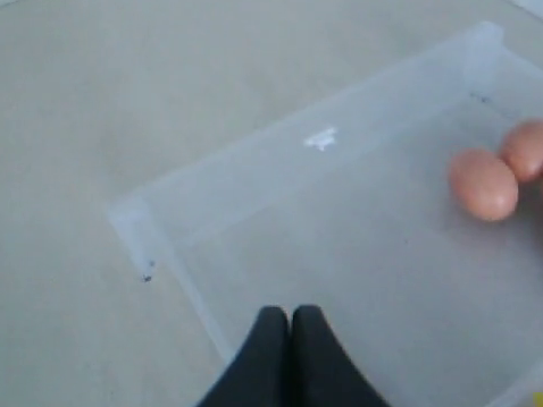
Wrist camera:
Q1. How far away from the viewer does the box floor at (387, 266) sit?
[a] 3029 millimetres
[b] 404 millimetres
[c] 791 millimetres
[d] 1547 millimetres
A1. [b] 404 millimetres

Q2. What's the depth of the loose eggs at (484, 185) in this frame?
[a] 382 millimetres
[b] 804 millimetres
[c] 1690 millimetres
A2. [a] 382 millimetres

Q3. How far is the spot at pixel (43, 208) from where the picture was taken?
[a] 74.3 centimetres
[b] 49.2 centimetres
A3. [b] 49.2 centimetres

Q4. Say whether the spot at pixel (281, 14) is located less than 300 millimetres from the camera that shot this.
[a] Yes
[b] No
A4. [b] No

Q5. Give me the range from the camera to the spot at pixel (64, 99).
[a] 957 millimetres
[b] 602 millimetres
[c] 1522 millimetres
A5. [b] 602 millimetres

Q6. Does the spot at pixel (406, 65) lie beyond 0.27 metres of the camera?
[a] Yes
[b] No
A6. [a] Yes

